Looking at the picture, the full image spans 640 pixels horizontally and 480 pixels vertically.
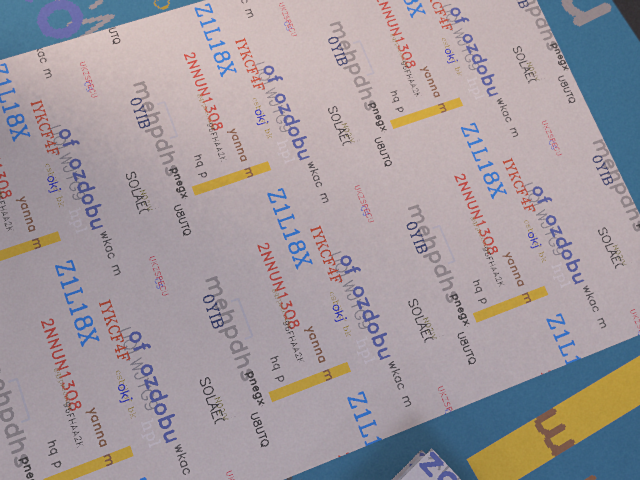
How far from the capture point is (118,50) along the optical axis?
0.396 meters

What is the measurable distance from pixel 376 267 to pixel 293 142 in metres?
0.066

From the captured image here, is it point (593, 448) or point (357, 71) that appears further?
point (357, 71)

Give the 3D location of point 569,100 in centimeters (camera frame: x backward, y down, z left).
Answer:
(-41.4, -6.5, -11.6)

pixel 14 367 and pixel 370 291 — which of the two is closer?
pixel 14 367

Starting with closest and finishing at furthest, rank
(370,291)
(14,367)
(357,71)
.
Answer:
(14,367) → (370,291) → (357,71)

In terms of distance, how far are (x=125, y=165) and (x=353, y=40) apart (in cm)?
11.8

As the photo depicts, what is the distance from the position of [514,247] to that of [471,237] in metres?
0.020

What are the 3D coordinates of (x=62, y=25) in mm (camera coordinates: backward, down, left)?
(-396, -95, 114)

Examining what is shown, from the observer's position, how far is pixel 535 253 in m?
0.393

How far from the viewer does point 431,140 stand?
401 millimetres

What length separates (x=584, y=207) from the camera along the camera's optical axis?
401 mm

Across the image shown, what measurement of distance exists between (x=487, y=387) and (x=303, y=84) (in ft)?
0.509

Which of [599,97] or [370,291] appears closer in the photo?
[370,291]

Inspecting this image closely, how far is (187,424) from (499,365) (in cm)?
13.2

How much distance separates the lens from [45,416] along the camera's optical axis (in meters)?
0.353

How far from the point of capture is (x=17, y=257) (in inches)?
14.49

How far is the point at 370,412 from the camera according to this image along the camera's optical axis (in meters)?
0.368

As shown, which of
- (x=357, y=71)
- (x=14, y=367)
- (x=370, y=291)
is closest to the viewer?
(x=14, y=367)

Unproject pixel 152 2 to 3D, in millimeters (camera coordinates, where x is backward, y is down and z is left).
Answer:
(-404, -107, 76)

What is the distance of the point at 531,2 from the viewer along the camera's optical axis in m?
0.425

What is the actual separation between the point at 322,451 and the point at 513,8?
0.734 ft

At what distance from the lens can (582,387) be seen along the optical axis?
38.0 cm
